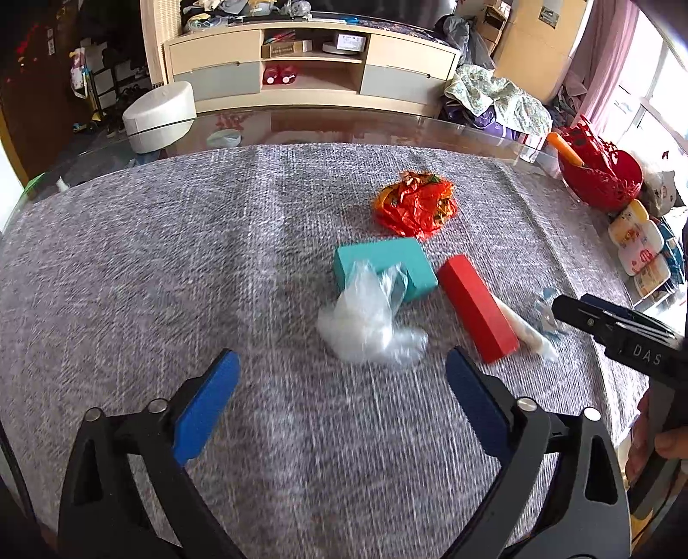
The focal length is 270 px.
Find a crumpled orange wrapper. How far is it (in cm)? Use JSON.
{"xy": [415, 207], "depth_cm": 18.9}
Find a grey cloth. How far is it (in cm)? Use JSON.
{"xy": [172, 267], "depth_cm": 16.4}
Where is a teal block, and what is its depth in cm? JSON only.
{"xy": [385, 263], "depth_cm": 16.6}
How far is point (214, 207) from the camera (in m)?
0.20
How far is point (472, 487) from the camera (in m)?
0.11
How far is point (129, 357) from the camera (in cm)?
12.5
